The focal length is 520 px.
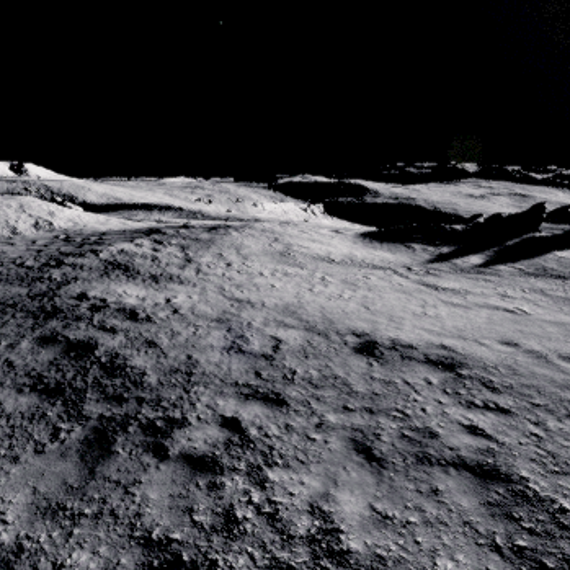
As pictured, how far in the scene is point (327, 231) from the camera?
114ft

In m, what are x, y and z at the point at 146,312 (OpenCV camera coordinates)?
(-3.69, 0.70, 15.31)

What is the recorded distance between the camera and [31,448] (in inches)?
350

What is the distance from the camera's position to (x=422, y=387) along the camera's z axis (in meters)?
10.4

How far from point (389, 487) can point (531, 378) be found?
5086 millimetres

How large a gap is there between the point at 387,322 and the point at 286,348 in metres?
3.51

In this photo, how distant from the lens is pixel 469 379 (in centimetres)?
1072

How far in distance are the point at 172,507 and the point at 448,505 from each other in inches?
141

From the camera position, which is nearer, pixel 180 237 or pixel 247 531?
pixel 247 531

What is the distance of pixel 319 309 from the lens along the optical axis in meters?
15.8

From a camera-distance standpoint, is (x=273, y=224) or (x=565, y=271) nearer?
(x=565, y=271)

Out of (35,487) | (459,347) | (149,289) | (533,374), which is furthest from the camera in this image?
(149,289)

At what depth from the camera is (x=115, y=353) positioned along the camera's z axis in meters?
12.3

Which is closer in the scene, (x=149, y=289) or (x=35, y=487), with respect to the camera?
(x=35, y=487)

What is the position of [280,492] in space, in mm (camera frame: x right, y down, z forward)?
(-5, 2781, 7492)

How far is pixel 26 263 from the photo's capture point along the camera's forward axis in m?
21.9

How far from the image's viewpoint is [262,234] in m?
28.8

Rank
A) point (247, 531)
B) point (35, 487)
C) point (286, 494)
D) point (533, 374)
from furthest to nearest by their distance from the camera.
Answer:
point (533, 374), point (35, 487), point (286, 494), point (247, 531)

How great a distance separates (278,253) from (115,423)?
50.0ft

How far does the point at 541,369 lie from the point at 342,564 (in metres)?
7.15

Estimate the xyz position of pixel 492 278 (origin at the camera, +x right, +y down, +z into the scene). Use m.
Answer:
(9.10, -0.26, 21.83)

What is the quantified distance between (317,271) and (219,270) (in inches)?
153

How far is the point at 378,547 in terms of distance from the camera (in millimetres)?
6356
